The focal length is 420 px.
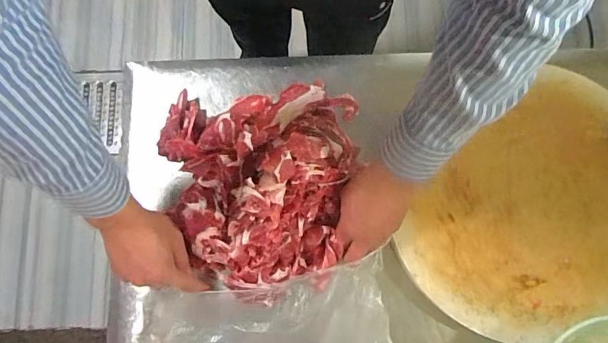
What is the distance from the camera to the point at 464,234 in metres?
0.57

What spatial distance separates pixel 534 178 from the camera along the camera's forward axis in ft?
1.92

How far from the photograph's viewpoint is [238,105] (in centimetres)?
60.7

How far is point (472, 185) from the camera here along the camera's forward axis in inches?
22.98

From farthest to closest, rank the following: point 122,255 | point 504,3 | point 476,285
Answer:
1. point 476,285
2. point 122,255
3. point 504,3

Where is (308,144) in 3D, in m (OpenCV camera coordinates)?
(0.006, -0.033, 0.522)

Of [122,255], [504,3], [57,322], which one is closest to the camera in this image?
[504,3]

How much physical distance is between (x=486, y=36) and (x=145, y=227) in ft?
1.37

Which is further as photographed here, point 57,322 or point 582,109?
point 57,322

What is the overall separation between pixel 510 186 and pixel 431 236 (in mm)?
132

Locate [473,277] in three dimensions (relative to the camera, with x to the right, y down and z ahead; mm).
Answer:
(228, 142, 565)

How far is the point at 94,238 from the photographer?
136.8cm

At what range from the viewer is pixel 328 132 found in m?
0.60

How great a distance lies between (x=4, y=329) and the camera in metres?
1.25

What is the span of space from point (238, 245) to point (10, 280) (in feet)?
3.77

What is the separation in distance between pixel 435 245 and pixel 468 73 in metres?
0.28

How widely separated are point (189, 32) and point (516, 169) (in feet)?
3.99

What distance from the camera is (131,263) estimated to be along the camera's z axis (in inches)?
19.90

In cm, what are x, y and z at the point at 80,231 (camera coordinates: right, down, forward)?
(-70.9, 19.0, 133.2)

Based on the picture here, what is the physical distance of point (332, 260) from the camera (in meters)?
0.56

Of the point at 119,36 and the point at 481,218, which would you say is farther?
the point at 119,36

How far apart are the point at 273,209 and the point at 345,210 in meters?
0.09

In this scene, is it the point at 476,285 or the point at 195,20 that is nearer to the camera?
the point at 476,285
